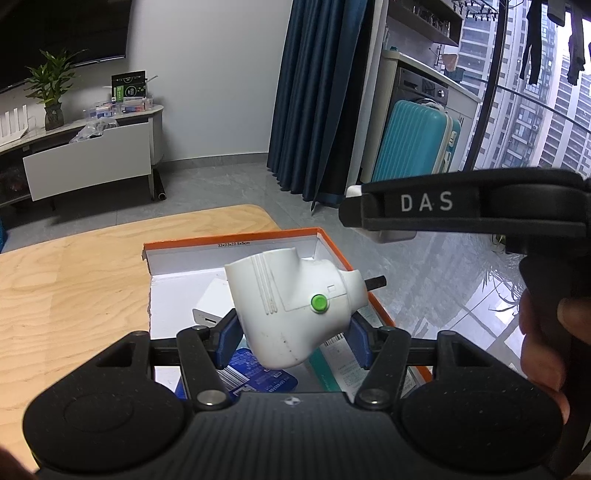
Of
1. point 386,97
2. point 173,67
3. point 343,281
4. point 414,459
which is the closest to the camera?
point 414,459

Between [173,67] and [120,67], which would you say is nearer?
[120,67]

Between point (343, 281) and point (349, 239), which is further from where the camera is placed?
point (349, 239)

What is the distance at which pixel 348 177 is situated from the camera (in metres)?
1.297

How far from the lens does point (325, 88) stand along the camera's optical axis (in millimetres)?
1022

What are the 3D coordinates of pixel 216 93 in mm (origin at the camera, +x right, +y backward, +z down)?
(-411, -1258, -858)

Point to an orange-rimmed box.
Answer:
(236,238)

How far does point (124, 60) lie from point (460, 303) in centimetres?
179.5

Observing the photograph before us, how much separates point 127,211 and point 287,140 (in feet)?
2.700

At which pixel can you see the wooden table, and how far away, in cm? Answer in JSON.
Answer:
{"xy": [74, 281], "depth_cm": 25.5}

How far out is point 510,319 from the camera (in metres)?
0.805

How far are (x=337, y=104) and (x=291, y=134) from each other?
312 mm

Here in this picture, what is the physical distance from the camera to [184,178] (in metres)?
1.362

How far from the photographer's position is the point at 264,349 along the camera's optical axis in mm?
121

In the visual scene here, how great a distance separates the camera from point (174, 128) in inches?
50.08

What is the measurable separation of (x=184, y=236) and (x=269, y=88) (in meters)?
1.366

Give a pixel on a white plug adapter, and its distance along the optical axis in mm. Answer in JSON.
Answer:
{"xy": [292, 307], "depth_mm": 122}

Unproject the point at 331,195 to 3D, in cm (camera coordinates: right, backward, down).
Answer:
(18.3, -129.6, -28.0)

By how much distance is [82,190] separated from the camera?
1.121 metres

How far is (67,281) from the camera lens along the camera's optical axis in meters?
0.250
